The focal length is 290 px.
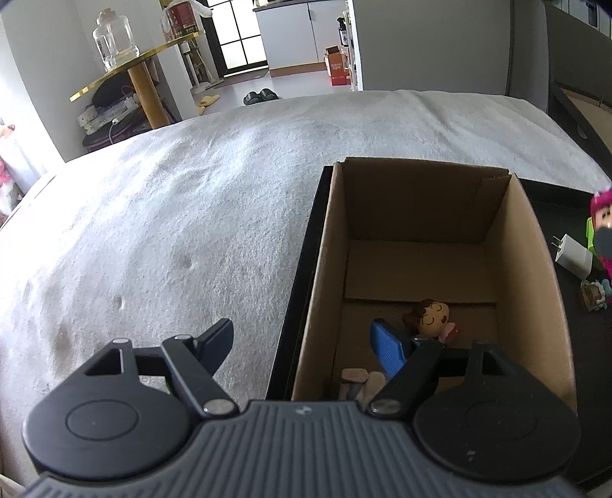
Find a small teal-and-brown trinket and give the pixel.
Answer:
(594,295)

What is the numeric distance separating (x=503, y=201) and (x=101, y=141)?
1.519 meters

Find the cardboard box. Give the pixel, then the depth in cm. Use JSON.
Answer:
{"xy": [325, 268], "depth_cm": 14.8}

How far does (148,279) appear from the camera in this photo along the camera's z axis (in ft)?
0.946

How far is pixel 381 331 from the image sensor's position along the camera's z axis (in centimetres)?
12.0

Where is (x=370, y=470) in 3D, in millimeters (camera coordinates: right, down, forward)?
(13, 40, 40)

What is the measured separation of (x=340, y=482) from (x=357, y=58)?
1.619 metres

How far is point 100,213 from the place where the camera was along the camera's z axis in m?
0.430

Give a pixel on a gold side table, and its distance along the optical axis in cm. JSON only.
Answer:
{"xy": [134, 72], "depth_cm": 69.5}

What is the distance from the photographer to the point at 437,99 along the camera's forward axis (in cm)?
48.8

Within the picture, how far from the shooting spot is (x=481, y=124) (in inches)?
15.88

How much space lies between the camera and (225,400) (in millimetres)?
61

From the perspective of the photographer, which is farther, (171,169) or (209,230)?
(171,169)

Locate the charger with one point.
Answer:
(574,254)

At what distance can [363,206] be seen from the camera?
229 millimetres

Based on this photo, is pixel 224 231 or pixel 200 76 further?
pixel 200 76

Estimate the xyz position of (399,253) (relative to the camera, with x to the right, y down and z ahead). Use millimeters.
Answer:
(87, -1, 242)

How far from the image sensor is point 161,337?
0.237 metres

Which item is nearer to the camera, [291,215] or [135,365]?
[135,365]

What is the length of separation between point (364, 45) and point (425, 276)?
1.371 meters

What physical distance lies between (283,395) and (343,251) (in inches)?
4.58
